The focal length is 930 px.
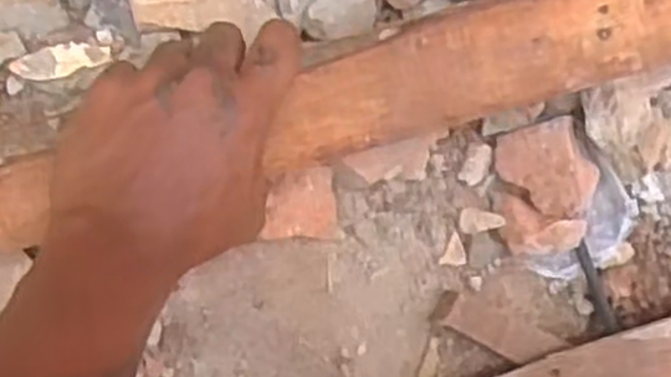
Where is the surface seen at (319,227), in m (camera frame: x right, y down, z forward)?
(-0.009, 0.022, 0.533)

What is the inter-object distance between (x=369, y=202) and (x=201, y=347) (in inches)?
5.06

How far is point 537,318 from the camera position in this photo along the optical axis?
0.576 metres

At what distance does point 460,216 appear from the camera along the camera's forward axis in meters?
0.557

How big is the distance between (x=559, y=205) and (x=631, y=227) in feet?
0.183

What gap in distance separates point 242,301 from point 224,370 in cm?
3.9

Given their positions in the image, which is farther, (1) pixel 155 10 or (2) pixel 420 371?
(2) pixel 420 371

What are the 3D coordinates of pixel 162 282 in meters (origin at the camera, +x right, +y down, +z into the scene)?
(-0.073, 0.040, 0.391)

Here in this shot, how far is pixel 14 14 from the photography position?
1.538 feet

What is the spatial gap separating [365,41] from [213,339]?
0.186 m

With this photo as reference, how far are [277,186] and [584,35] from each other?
0.589 feet

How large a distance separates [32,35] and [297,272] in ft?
0.644

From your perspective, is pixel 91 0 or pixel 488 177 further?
pixel 488 177

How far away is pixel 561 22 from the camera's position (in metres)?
0.464

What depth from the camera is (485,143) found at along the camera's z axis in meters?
0.563

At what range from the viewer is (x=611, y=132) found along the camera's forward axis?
1.822ft

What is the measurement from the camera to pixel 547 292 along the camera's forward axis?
22.77 inches

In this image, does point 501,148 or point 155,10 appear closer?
point 155,10

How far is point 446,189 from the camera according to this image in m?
0.557

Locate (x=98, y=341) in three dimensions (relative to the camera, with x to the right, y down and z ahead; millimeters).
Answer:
(-82, 53, 322)

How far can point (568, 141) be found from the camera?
54.2 cm
